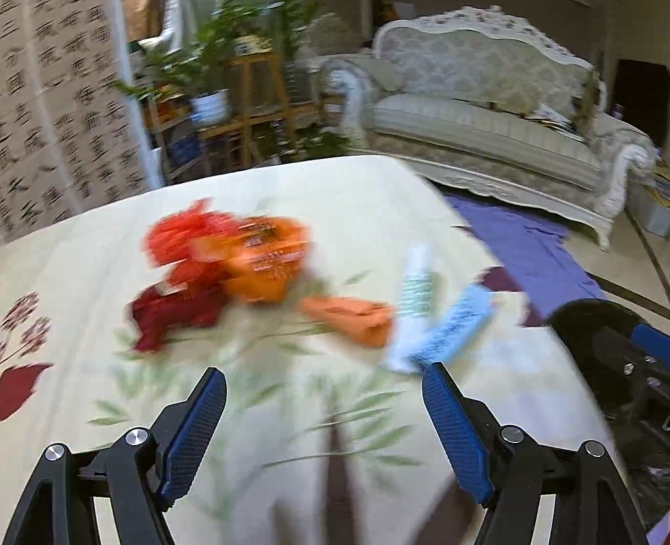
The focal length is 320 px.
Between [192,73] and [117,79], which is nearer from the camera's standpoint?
[117,79]

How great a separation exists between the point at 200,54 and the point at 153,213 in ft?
3.613

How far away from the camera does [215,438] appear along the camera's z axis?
134mm

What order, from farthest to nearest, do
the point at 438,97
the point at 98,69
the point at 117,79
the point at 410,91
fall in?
the point at 410,91 > the point at 438,97 > the point at 117,79 > the point at 98,69

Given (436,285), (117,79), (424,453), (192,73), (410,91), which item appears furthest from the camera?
(410,91)

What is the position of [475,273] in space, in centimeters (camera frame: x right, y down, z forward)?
(10.5, 0.0, 22.0)

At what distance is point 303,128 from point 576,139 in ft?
6.921

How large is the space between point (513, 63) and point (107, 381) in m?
2.328

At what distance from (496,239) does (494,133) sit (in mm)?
512

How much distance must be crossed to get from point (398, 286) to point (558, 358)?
0.397ft

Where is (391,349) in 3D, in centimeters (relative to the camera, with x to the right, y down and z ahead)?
(3.1, 4.2, 16.8)

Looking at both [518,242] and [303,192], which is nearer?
[303,192]

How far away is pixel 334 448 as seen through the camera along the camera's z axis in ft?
0.435

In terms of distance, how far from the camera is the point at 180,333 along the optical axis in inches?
7.28

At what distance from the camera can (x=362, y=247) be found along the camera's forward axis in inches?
9.72

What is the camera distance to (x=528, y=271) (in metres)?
1.132

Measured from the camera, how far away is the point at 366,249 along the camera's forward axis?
0.244 meters

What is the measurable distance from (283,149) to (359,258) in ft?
4.623

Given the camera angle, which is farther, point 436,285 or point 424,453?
point 436,285

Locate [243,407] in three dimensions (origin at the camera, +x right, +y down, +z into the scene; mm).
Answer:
(-47, 70, 148)

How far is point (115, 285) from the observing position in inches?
8.81

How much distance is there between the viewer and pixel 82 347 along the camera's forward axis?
17.2 cm

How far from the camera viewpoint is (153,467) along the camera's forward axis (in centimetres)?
5.9
